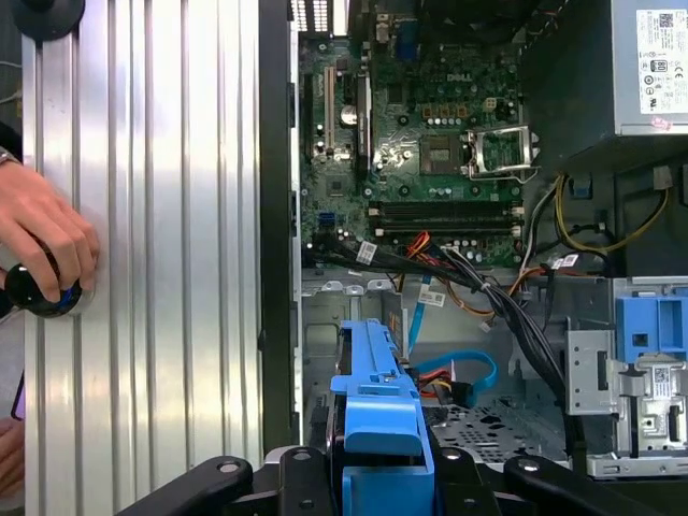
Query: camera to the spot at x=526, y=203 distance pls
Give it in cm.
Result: roughly 46.0 cm
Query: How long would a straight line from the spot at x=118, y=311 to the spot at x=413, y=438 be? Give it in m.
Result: roughly 0.441 m
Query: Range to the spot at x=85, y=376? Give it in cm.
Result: roughly 45.7 cm
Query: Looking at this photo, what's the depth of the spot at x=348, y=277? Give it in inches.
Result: roughly 17.4 in
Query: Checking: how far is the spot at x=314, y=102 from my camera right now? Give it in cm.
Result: roughly 44.5 cm
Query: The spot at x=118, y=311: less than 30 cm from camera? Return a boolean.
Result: false
